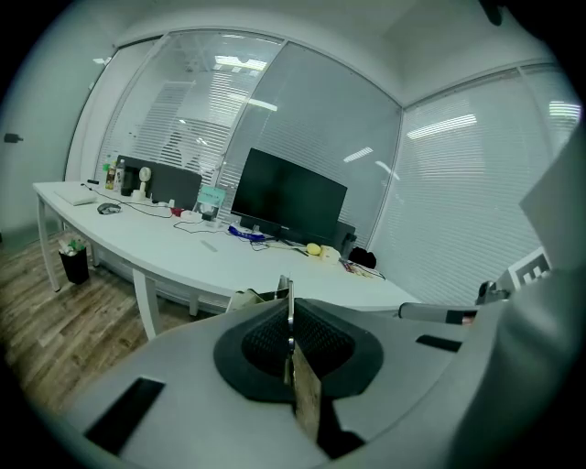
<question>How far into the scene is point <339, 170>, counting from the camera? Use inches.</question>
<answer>About 36 inches.</answer>
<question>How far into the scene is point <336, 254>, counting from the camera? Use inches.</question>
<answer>About 30 inches.</answer>
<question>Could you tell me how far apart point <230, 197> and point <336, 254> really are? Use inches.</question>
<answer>About 28 inches.</answer>
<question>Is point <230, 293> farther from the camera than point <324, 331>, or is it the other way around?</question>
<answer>Point <230, 293>.</answer>
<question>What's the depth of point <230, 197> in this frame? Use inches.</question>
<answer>About 31 inches.</answer>
